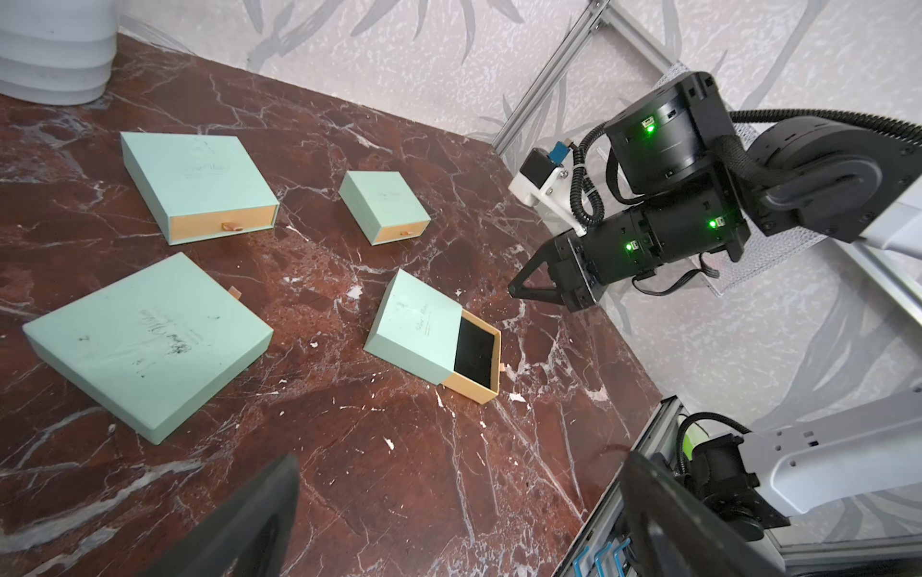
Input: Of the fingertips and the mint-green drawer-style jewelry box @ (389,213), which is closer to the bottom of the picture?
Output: The fingertips
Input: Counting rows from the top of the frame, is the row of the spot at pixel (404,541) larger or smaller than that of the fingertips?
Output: Larger
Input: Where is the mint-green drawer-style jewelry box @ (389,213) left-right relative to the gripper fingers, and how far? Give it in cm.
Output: 9.1 cm to the left
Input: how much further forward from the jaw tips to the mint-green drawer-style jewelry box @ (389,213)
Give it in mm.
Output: Approx. 359 mm
